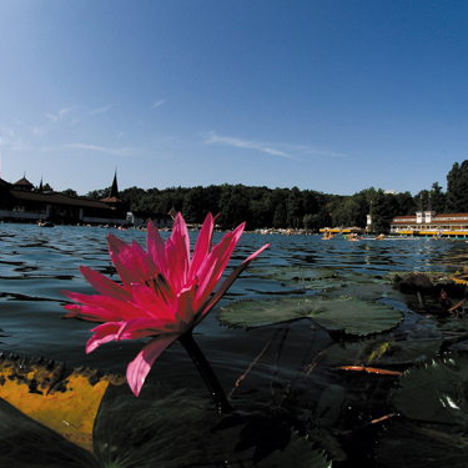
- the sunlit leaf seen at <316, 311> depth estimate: 63.6 cm.
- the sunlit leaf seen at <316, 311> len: 28.2 cm.
